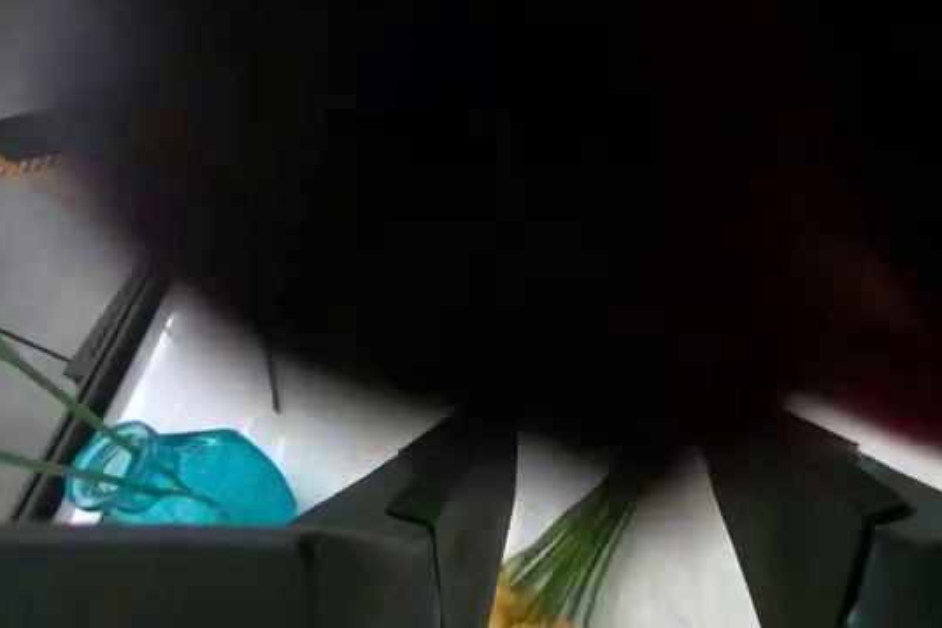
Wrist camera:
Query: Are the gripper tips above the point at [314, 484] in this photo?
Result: yes
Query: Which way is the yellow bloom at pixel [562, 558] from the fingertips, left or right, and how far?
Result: 0.8 cm left
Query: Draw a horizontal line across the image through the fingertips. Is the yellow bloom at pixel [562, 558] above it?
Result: no
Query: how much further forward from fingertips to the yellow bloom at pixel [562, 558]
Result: 16.1 cm
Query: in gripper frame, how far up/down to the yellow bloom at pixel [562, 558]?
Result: 18.4 cm down
